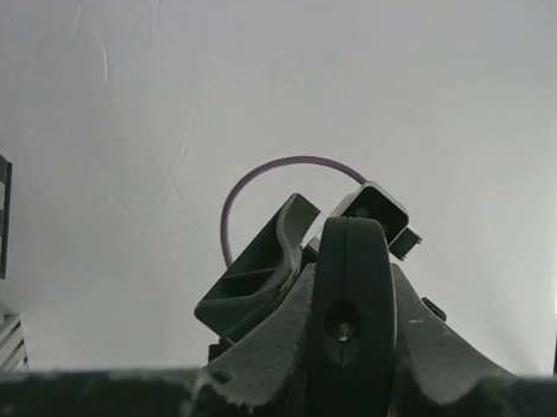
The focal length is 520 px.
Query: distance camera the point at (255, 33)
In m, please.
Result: 0.776 metres from the camera.
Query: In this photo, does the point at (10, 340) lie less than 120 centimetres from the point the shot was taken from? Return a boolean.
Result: True
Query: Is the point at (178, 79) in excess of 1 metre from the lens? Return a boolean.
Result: False
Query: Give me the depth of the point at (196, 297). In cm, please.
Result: That's 86.5 centimetres.
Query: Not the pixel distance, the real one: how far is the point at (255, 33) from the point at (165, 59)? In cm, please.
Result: 13.5 centimetres
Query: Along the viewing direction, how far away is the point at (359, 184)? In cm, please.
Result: Estimated at 84.5 centimetres.
